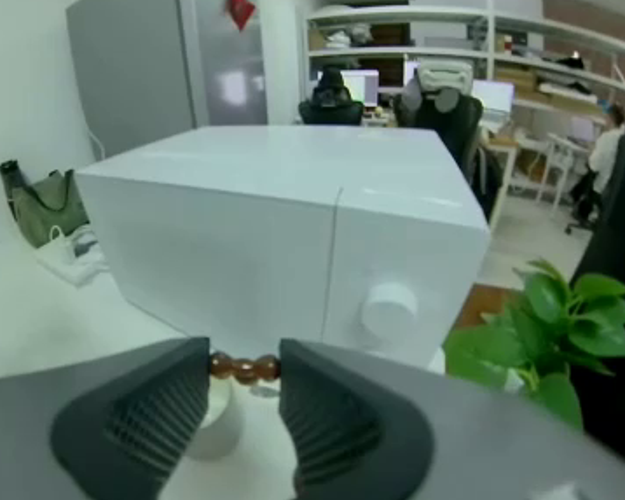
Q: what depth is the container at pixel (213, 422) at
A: 19.8 centimeters.
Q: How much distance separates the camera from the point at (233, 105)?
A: 70.0 centimeters.
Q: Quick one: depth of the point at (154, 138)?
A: 64.5 centimeters.
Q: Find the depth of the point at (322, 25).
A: 244.8 centimeters.
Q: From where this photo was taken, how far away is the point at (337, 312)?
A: 21.8 centimeters.
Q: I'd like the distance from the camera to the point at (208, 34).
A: 50.6 centimeters.
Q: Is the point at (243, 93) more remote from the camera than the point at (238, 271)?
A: Yes.
